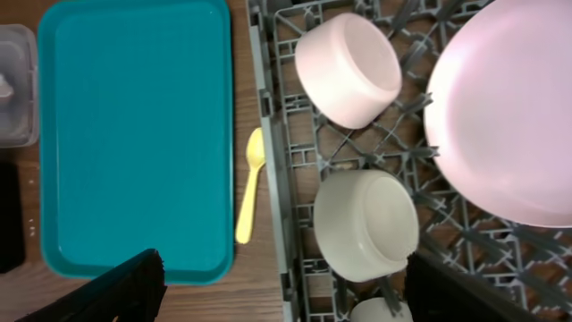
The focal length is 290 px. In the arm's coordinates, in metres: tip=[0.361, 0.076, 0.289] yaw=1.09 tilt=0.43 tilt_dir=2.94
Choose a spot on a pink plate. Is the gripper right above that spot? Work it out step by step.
Pink plate: pixel (509, 106)
Going straight down, the gripper lands at: (312, 183)
Gap right in the picture ~ 0.177 m
Gap up in the picture ~ 0.080 m
Picture right, in the arm's axes = (cos(yaw), sin(yaw)) = (cos(1.09), sin(1.09)) = (0.462, 0.887)
Picture up, in the arm's axes = (-sin(yaw), cos(yaw)) = (-0.887, 0.462)
Move = gap right * picture right + gap up * picture up = 0.177 * (0.462, 0.887) + 0.080 * (-0.887, 0.462) = (0.011, 0.194) m
Goal = tip + move = (0.361, 0.076) + (0.011, 0.194) = (0.372, 0.270) m
Length of the move = sqrt(0.011**2 + 0.194**2) = 0.194 m
Lined up (within 0.02 m)? 0.194 >= 0.02, so no
